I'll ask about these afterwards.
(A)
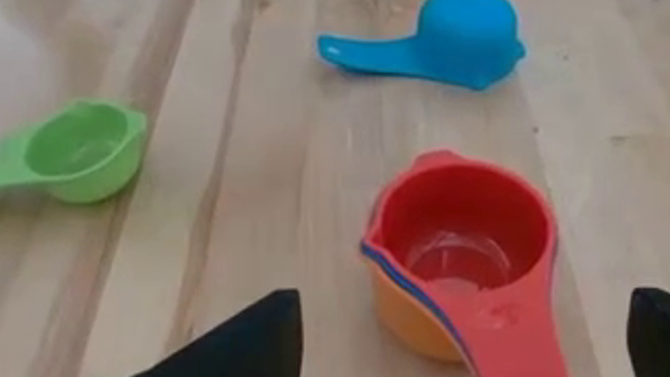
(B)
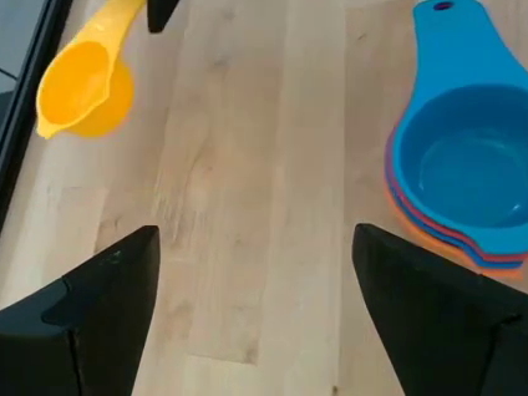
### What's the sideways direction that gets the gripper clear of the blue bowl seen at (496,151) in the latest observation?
left

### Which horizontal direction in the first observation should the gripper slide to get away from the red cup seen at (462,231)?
left

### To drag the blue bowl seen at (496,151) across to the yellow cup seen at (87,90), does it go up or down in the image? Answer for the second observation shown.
up

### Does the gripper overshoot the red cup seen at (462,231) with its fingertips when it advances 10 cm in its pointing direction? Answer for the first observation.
no

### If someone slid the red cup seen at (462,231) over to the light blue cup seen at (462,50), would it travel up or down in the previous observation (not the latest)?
up

